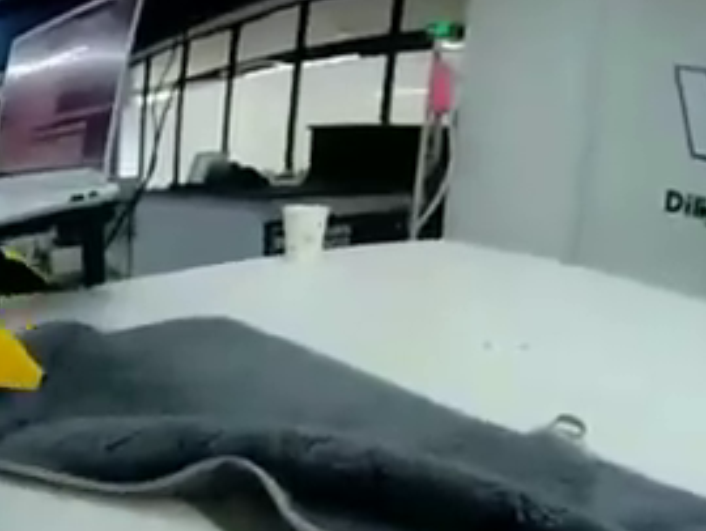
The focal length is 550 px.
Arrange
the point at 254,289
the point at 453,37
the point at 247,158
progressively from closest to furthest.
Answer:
the point at 254,289 → the point at 453,37 → the point at 247,158

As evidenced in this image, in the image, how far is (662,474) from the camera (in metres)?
0.27

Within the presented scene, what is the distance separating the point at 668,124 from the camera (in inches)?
90.15

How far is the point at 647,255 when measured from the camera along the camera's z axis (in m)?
2.40

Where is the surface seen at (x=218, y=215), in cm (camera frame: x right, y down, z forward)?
(-61.6, -24.4, 249.8)

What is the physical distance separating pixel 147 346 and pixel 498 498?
1.129 ft

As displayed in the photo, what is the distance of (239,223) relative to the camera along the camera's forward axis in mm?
2406

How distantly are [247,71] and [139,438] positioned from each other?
17.295ft

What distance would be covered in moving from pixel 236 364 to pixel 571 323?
386 millimetres

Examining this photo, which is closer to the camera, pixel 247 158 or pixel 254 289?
pixel 254 289

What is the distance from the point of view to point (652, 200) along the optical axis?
7.758 ft

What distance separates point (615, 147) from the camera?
96.60 inches

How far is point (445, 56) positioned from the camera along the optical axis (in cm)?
281.5

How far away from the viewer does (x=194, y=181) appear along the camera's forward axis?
3173mm

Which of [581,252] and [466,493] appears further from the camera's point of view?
[581,252]

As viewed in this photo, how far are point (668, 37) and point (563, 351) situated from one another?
2500 millimetres

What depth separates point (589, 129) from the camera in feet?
8.20

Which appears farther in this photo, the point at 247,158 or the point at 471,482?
the point at 247,158

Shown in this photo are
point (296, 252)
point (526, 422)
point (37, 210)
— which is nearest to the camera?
point (526, 422)

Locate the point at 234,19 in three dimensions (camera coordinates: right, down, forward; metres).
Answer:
(-1.188, -2.419, 4.921)

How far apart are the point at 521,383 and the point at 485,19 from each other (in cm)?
280.3

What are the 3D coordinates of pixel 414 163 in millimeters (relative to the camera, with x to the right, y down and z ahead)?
(366, -643, 3409)

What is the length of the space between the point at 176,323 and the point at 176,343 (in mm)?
64
